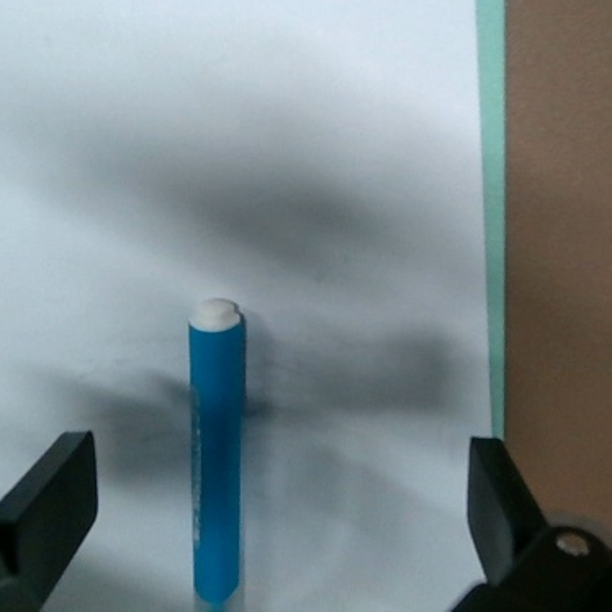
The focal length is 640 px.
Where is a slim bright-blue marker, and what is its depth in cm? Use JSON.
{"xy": [216, 449], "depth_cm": 19.6}
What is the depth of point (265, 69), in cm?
18.5
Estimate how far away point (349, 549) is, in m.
0.216
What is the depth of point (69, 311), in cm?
19.8
